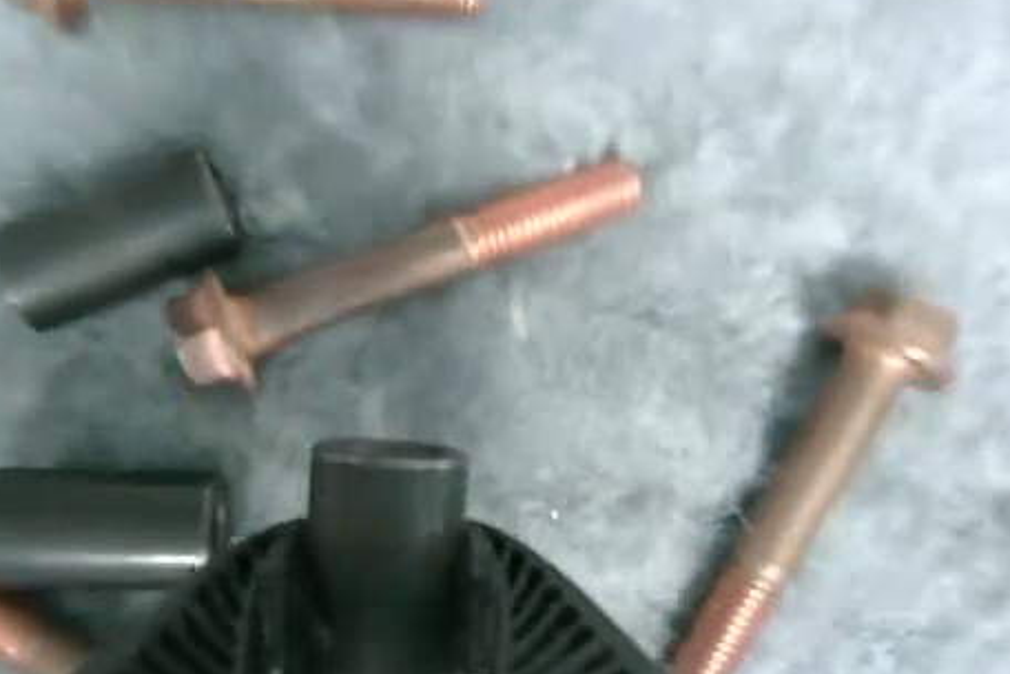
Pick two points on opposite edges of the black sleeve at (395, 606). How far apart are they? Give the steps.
Actual span ~ 2.3 cm
Opposite edges: (285, 599), (469, 612)
Span in the image = sqrt((469 - 285)**2 + (612 - 599)**2) = 184 px
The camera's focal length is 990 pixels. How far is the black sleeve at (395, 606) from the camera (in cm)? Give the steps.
Depth = focal length * actual span / span in the image = 990 * 2.3 / 184 = 12.4 cm
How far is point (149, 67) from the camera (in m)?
0.156
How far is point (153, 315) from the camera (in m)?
0.153
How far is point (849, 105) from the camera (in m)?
0.155
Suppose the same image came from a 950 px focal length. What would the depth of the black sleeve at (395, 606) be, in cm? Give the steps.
Depth = focal length * actual span / span in the image = 950 * 2.3 / 184 = 11.9 cm
